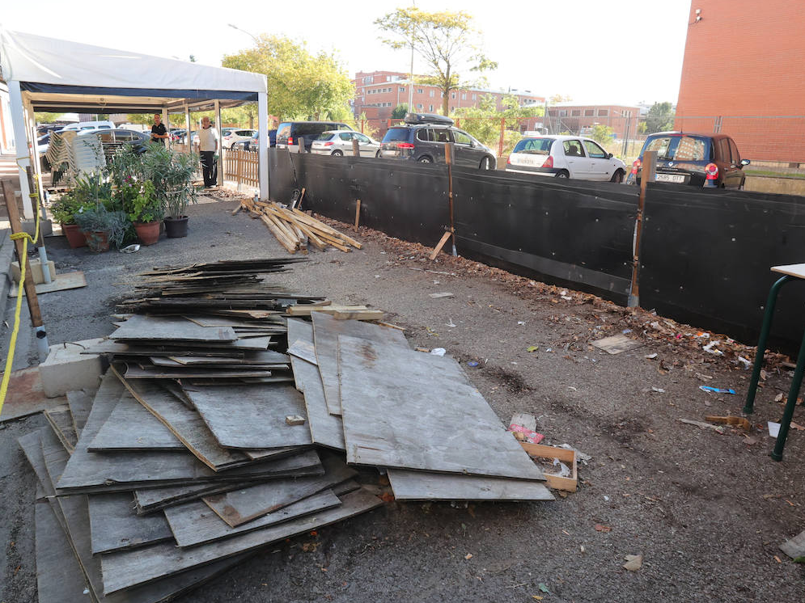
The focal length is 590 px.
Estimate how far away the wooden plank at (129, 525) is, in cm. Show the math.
Opposite edges: (90, 529), (170, 529)
Real size ≈ 37.9 cm
Size in the image = 170 − 90 = 80 px
Distance = focal length × real size / size in the image = 590 × 37.9 / 80 = 279.5 cm
